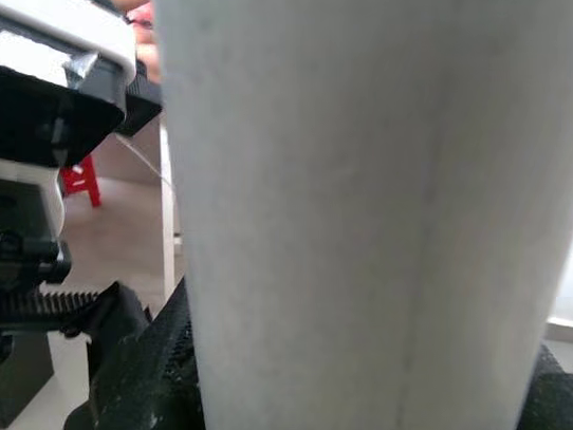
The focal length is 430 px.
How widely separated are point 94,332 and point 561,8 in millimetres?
157

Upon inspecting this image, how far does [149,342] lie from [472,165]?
5.3cm

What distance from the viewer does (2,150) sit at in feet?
0.388

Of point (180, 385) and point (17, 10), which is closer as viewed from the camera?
point (180, 385)

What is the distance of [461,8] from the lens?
4.1 cm

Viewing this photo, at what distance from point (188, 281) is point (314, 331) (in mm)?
19

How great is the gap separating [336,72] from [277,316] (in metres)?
0.031

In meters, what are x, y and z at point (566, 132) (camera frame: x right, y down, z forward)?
(0.030, -0.009, 0.048)

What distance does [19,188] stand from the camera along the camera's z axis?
0.127 meters

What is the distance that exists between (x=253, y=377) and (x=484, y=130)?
42 millimetres

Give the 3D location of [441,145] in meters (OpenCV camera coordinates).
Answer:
(0.016, -0.007, 0.046)

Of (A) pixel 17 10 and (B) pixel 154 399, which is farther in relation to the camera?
(A) pixel 17 10

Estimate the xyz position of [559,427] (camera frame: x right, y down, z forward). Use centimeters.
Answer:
(3.9, 3.0, 6.3)

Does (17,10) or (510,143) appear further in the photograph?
(17,10)

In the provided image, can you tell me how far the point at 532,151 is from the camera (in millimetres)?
48

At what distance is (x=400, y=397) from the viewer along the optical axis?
0.060 metres

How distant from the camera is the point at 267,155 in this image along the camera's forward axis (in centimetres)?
4.9

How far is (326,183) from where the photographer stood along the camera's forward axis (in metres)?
0.049

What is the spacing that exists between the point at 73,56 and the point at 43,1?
0.012m

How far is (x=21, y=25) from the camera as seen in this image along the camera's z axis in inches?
3.65

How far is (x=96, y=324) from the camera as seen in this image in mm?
154
